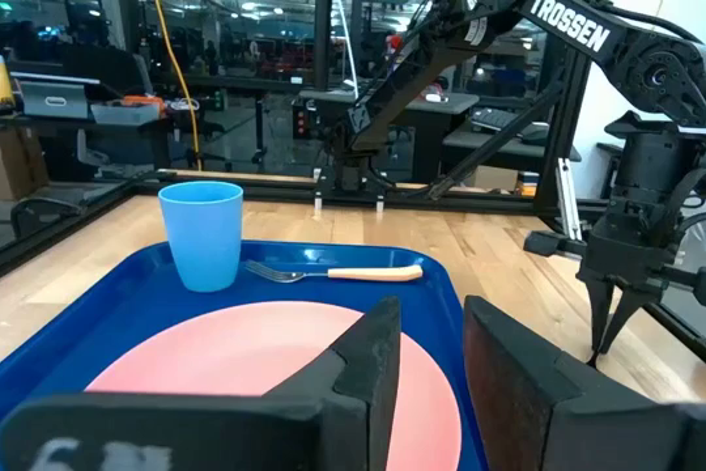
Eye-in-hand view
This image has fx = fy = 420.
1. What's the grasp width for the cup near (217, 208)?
Approx. 6.8 centimeters.
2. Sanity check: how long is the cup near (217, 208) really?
Approx. 11.7 centimeters.
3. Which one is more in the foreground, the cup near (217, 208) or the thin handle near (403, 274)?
The cup.
